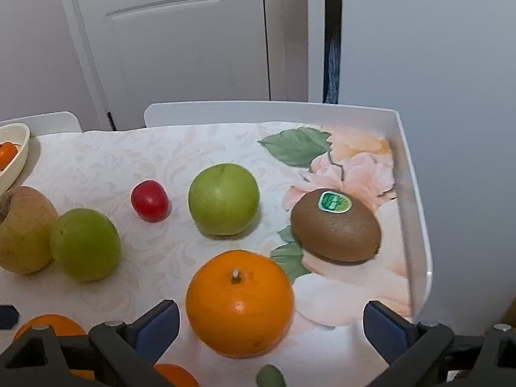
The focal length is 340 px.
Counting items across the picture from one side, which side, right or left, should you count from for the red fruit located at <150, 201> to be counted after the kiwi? Right
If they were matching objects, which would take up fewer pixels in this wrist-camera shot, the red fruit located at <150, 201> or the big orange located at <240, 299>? The red fruit
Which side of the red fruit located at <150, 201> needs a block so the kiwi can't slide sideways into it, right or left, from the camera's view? Right
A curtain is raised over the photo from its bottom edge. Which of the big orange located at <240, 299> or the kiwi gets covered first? The big orange
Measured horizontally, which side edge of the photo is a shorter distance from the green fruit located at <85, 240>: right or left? Left
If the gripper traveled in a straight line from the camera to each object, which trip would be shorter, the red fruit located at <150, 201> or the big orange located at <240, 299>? The big orange
